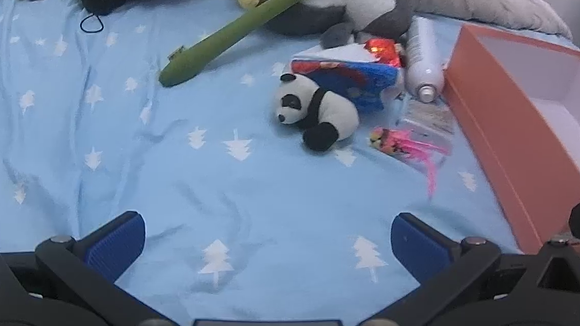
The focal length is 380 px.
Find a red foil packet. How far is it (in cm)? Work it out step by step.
Position in the image: (382, 48)
Edges: (364, 45), (400, 55)
Span in the image = sqrt((400 - 364)**2 + (55 - 45)**2) = 37 px
Physical span ~ 6.1 cm
Distance = focal length * physical span / span in the image = 380 * 6.1 / 37 = 62.6 cm
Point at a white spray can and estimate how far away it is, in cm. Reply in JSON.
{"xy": [423, 58], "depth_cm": 56.0}
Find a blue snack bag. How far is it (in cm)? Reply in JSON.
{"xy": [351, 73], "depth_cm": 47.9}
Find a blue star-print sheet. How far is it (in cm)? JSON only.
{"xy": [66, 124], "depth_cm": 43.5}
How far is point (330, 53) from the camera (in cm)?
57.8
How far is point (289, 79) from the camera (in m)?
0.457
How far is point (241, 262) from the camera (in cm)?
33.2
